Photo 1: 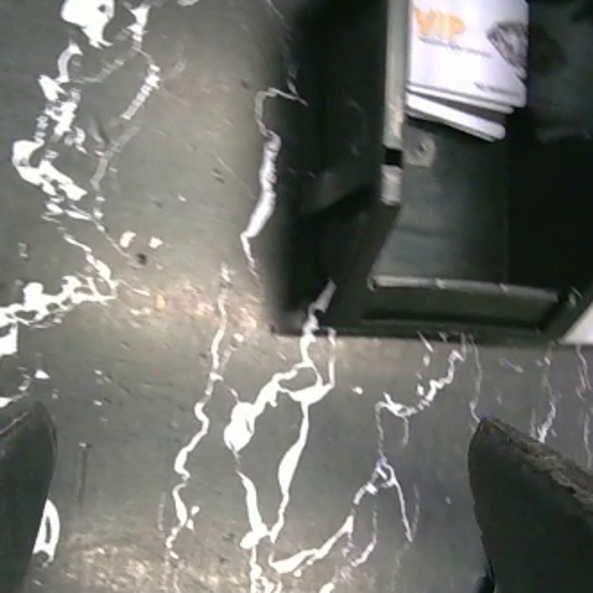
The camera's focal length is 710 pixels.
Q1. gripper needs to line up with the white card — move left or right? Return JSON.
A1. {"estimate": "right"}

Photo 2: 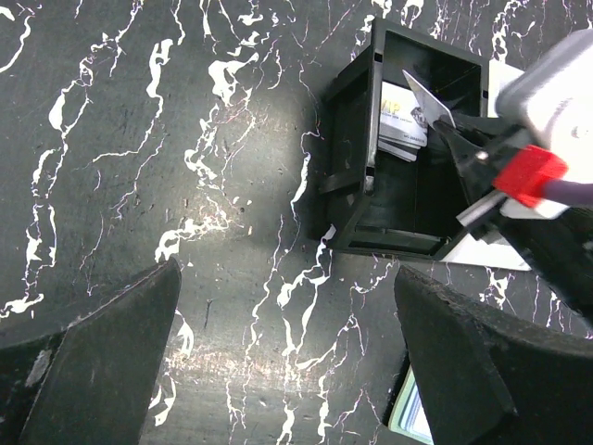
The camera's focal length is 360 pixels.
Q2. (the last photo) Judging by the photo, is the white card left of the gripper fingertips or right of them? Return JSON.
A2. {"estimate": "right"}

